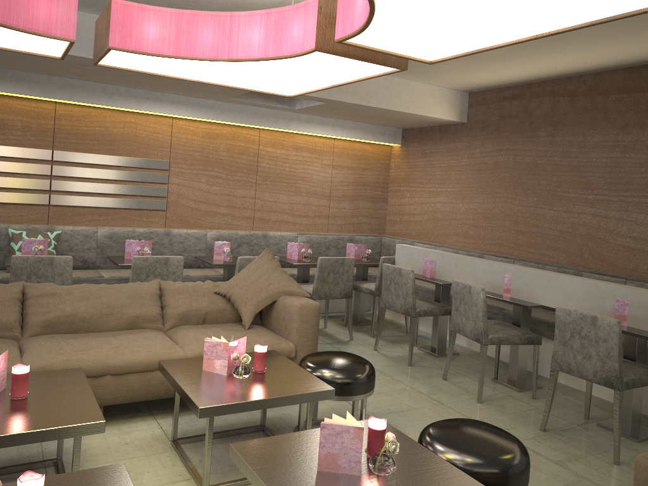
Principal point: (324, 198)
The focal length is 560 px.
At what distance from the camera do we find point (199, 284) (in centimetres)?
376

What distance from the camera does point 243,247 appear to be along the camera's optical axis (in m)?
5.94

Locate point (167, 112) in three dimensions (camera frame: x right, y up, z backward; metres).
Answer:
(-1.53, 0.85, -5.46)

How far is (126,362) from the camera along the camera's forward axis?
2959 millimetres

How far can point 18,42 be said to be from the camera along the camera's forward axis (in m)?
2.53

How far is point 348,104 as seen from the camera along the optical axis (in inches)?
210

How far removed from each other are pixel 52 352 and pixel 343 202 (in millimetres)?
4270

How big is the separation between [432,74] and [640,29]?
198 centimetres

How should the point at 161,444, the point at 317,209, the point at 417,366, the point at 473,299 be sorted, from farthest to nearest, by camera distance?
1. the point at 317,209
2. the point at 417,366
3. the point at 473,299
4. the point at 161,444

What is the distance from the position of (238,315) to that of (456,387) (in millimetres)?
1641

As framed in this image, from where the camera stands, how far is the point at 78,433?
206cm

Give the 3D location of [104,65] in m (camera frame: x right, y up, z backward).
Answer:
(-1.14, 0.69, -2.89)

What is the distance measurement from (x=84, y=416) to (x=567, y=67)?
169 inches

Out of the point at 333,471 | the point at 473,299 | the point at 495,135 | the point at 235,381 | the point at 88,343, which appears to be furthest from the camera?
the point at 495,135

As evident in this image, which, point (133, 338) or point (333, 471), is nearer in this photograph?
point (333, 471)

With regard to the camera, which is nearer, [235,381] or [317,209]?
[235,381]

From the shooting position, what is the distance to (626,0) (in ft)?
4.99

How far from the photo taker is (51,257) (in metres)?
3.81

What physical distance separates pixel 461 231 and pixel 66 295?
401 cm

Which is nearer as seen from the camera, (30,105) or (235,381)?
(235,381)

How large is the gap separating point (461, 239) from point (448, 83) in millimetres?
1638

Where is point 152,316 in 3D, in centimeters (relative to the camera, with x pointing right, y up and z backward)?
(-107, -73, -349)

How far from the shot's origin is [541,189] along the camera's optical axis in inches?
202
